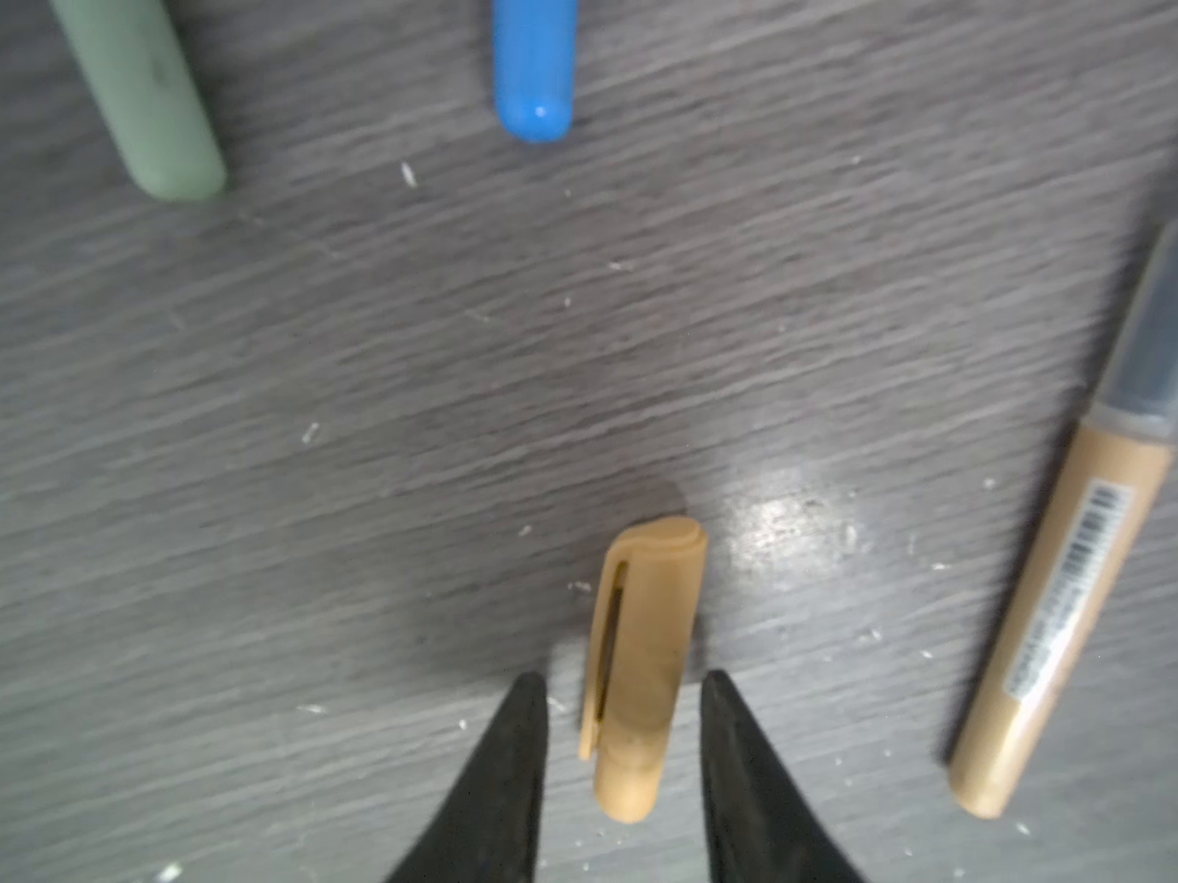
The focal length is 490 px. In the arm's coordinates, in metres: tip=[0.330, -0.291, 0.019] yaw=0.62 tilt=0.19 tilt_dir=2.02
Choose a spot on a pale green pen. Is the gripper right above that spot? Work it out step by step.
Pale green pen: pixel (146, 100)
Where the gripper would land: (614, 707)
Offset right in the image ~ -0.059 m
Offset up in the image ~ 0.093 m
Image right, in the arm's axes = (cos(yaw), sin(yaw)) = (cos(0.62), sin(0.62)) = (0.814, 0.581)
Image up, in the arm's axes = (-sin(yaw), cos(yaw)) = (-0.581, 0.814)
Move = offset right * image right + offset up * image up = -0.059 * (0.814, 0.581) + 0.093 * (-0.581, 0.814) = (-0.102, 0.041) m
Goal = tip + move = (0.330, -0.291) + (-0.102, 0.041) = (0.228, -0.250) m
Length of the move = sqrt((-0.102)**2 + 0.041**2) = 0.110 m
Lined up (within 0.02 m)? 0.110 >= 0.02, so no
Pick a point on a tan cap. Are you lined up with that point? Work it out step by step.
Tan cap: pixel (639, 672)
Where the gripper would land: (614, 707)
Offset right in the image ~ 0.005 m
Offset up in the image ~ 0.012 m
Image right, in the arm's axes = (cos(yaw), sin(yaw)) = (cos(0.62), sin(0.62)) = (0.814, 0.581)
Image up, in the arm's axes = (-sin(yaw), cos(yaw)) = (-0.581, 0.814)
Move = offset right * image right + offset up * image up = 0.005 * (0.814, 0.581) + 0.012 * (-0.581, 0.814) = (-0.003, 0.013) m
Goal = tip + move = (0.330, -0.291) + (-0.003, 0.013) = (0.327, -0.278) m
Length of the move = sqrt((-0.003)**2 + 0.013**2) = 0.013 m
Lined up (within 0.02 m)? 0.013 < 0.02, so yes
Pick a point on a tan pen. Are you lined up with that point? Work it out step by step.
Tan pen: pixel (1064, 550)
Where the gripper would land: (614, 707)
Offset right in the image ~ 0.080 m
Offset up in the image ~ 0.030 m
Image right, in the arm's axes = (cos(yaw), sin(yaw)) = (cos(0.62), sin(0.62)) = (0.814, 0.581)
Image up, in the arm's axes = (-sin(yaw), cos(yaw)) = (-0.581, 0.814)
Move = offset right * image right + offset up * image up = 0.080 * (0.814, 0.581) + 0.030 * (-0.581, 0.814) = (0.048, 0.071) m
Goal = tip + move = (0.330, -0.291) + (0.048, 0.071) = (0.378, -0.220) m
Length of the move = sqrt(0.048**2 + 0.071**2) = 0.086 m
Lined up (within 0.02 m)? 0.086 >= 0.02, so no
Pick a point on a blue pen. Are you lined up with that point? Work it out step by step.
Blue pen: pixel (534, 68)
Where the gripper would land: (614, 707)
Offset right in the image ~ -0.010 m
Offset up in the image ~ 0.097 m
Image right, in the arm's axes = (cos(yaw), sin(yaw)) = (cos(0.62), sin(0.62)) = (0.814, 0.581)
Image up, in the arm's axes = (-sin(yaw), cos(yaw)) = (-0.581, 0.814)
Move = offset right * image right + offset up * image up = -0.010 * (0.814, 0.581) + 0.097 * (-0.581, 0.814) = (-0.064, 0.073) m
Goal = tip + move = (0.330, -0.291) + (-0.064, 0.073) = (0.266, -0.218) m
Length of the move = sqrt((-0.064)**2 + 0.073**2) = 0.097 m
Lined up (within 0.02 m)? 0.097 >= 0.02, so no
